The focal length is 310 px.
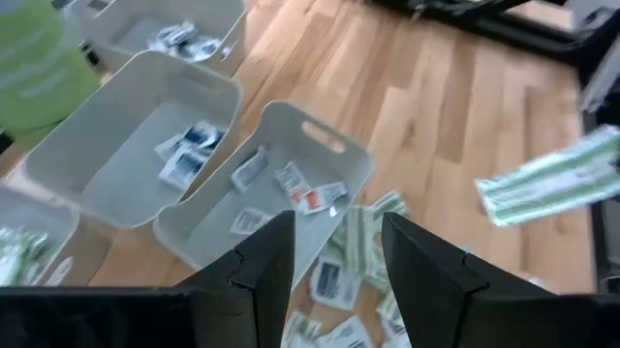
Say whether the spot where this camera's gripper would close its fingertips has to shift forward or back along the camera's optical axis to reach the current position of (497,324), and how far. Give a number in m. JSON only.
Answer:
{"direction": "back", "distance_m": 0.059}

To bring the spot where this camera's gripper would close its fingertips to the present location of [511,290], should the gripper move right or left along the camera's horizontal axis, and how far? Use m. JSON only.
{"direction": "right", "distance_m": 0.027}

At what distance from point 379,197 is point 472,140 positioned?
0.182 meters

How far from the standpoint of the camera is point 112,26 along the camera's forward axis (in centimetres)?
44.5

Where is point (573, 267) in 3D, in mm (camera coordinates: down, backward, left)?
(113, -385, -324)

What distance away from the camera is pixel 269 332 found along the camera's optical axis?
0.069 m

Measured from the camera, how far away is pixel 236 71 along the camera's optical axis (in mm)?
473

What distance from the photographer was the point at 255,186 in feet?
1.256

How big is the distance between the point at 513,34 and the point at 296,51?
0.406 m

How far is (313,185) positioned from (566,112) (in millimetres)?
451

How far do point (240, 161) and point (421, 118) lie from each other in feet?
0.917

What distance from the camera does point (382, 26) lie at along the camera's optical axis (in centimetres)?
56.3

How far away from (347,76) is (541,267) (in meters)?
0.369

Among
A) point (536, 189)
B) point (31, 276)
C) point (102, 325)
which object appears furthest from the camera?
point (31, 276)

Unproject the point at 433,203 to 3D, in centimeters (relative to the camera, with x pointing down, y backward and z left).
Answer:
(3.5, -40.4, -15.7)

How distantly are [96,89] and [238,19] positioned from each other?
19.1 centimetres

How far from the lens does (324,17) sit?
55.6 cm

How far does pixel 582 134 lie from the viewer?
19.43 inches

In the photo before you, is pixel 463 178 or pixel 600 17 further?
pixel 600 17

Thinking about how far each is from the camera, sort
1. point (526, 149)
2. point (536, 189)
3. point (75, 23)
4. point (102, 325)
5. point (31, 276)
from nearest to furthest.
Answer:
point (102, 325) → point (536, 189) → point (31, 276) → point (75, 23) → point (526, 149)

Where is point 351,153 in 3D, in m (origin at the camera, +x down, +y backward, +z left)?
(-0.026, -0.349, -0.043)

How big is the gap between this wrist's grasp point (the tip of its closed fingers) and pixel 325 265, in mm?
253

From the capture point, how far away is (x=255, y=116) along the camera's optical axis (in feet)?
1.439

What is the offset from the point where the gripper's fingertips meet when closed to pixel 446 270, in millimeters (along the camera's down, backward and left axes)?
(1, 43, -18)

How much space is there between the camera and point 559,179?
0.205 metres

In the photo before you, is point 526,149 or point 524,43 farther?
point 524,43

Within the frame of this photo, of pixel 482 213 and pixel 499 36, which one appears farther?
pixel 499 36
